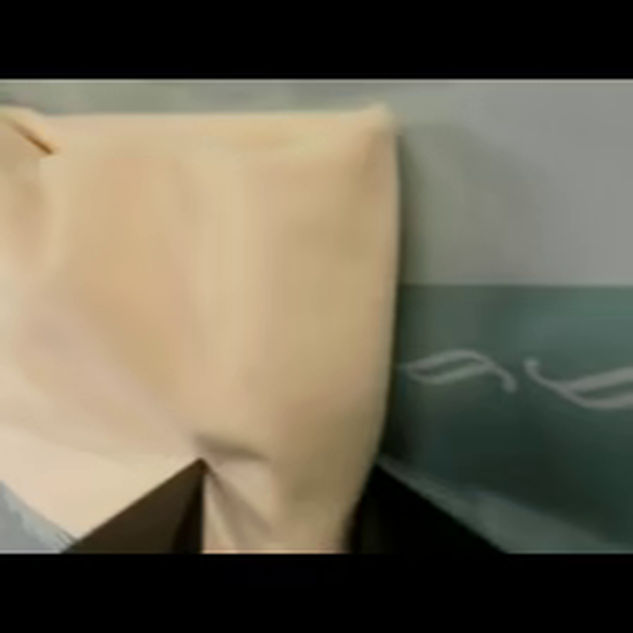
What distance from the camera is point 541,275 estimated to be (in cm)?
12.3

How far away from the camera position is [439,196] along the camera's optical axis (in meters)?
0.13

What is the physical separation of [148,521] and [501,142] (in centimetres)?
10.6

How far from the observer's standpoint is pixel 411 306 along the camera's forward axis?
0.14 metres

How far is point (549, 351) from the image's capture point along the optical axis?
12.9 centimetres

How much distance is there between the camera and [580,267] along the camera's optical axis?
0.385ft

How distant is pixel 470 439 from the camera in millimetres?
153

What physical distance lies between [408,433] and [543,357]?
0.04m

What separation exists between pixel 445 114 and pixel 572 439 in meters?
0.07

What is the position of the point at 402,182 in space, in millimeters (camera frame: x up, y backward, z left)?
(33, -127, -25)

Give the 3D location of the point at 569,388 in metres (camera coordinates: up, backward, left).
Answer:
(-0.007, -0.129, -0.058)

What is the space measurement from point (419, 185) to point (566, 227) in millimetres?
28

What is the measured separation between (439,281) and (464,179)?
21 mm

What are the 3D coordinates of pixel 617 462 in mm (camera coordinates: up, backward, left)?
(-22, -128, -68)

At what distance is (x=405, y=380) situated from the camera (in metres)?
0.15

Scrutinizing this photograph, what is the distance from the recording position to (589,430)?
129mm

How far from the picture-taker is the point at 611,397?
123 millimetres

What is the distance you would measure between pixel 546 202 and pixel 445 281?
0.082 feet
